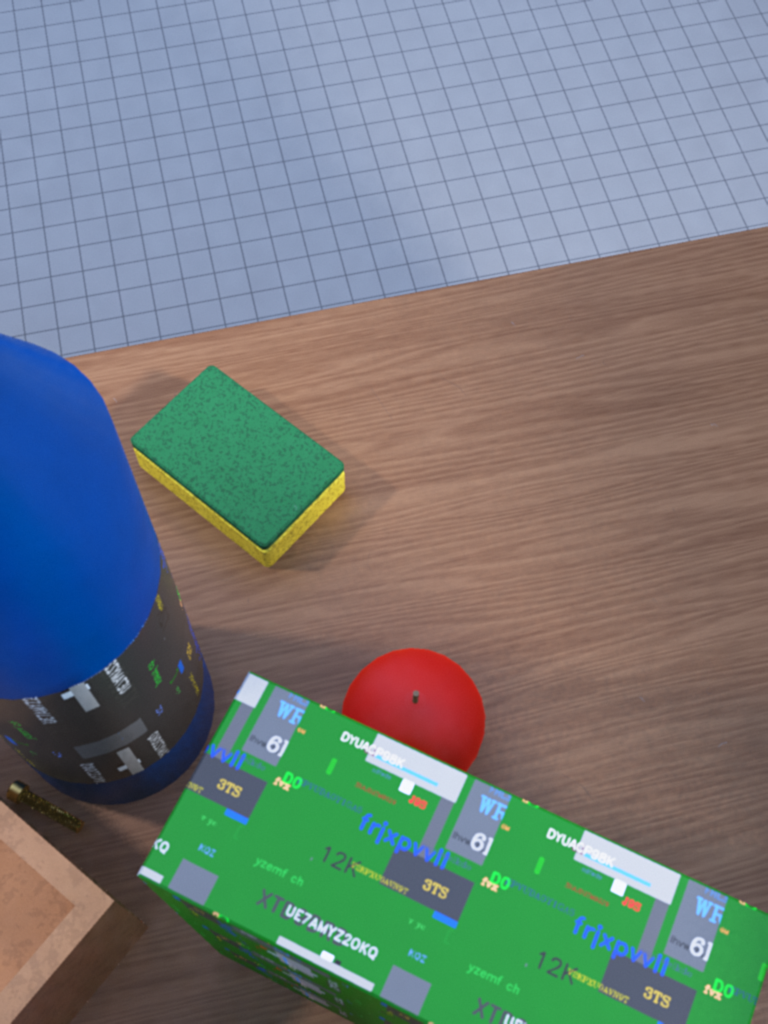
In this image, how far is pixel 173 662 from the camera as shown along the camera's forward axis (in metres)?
0.444

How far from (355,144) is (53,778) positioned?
121.2cm

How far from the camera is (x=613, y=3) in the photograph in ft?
5.463

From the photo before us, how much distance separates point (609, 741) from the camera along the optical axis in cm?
53.7

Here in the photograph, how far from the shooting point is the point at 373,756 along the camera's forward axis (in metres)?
0.334

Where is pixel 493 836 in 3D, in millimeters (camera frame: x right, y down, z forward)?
(30, 89, 325)

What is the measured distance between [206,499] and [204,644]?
68 millimetres

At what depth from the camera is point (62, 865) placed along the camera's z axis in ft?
1.438

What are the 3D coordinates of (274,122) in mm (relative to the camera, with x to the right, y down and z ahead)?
(-144, -512, 1561)

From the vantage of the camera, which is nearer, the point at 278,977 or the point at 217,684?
the point at 278,977

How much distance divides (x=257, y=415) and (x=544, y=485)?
14.7cm

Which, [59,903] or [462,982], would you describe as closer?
[462,982]

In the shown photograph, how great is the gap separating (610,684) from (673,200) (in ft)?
3.620

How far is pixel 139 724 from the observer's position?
44.7 centimetres

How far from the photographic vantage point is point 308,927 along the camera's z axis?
1.030 feet

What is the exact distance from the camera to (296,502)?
56.0 cm

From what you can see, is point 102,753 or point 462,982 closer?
point 462,982
